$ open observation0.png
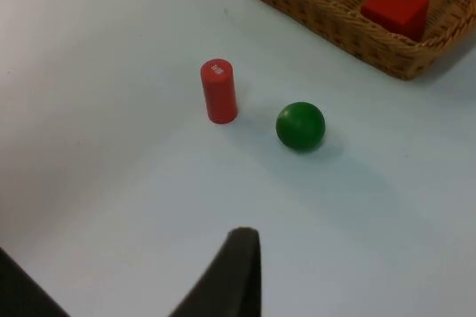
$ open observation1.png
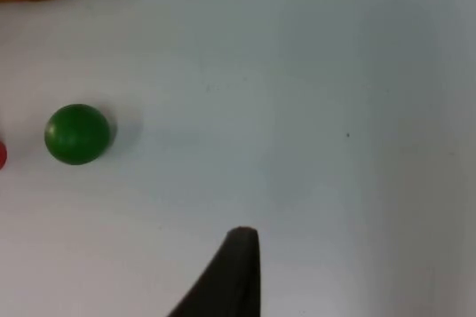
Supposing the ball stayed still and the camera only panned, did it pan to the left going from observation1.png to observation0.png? yes
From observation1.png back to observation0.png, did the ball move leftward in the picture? no
